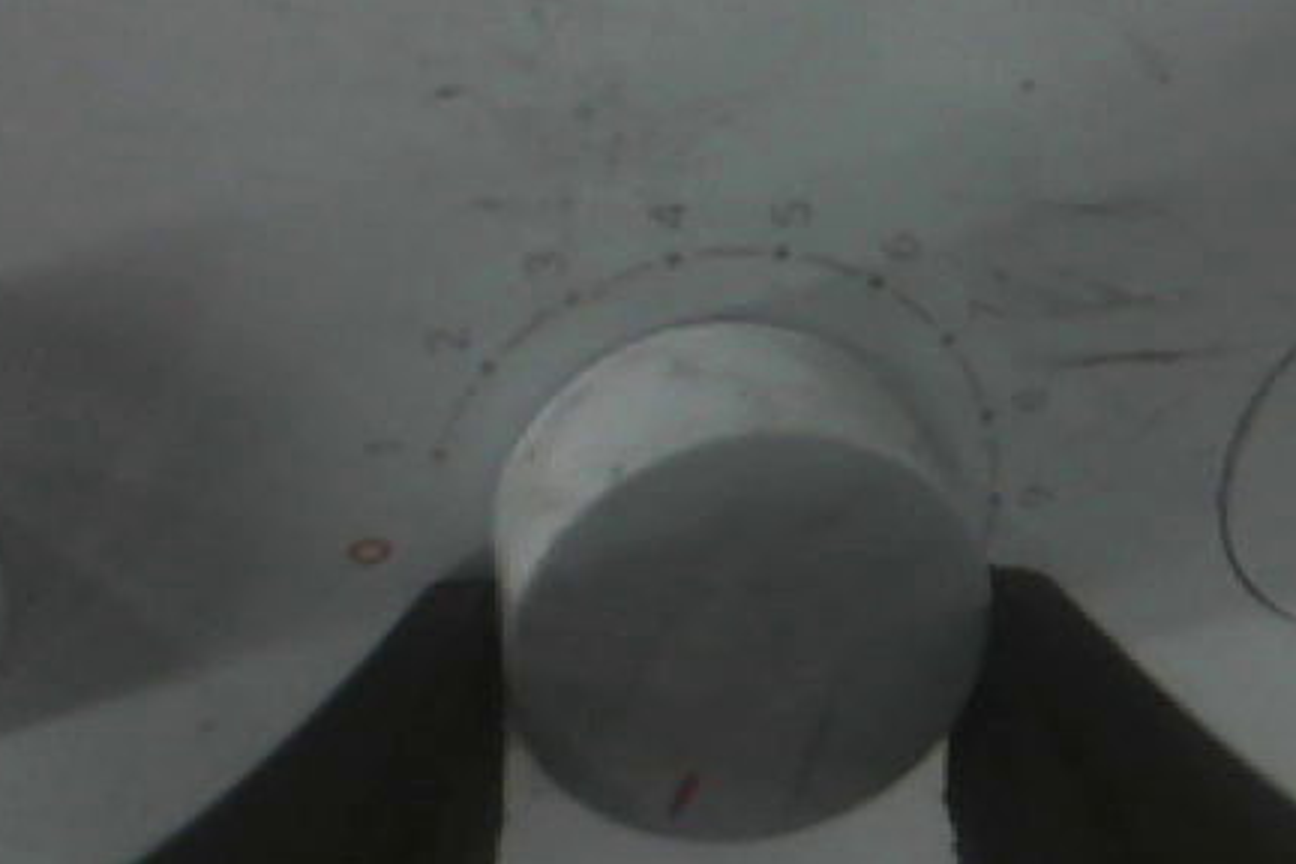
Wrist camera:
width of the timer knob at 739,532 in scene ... 0.035 meters.
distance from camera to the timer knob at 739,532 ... 0.105 meters.
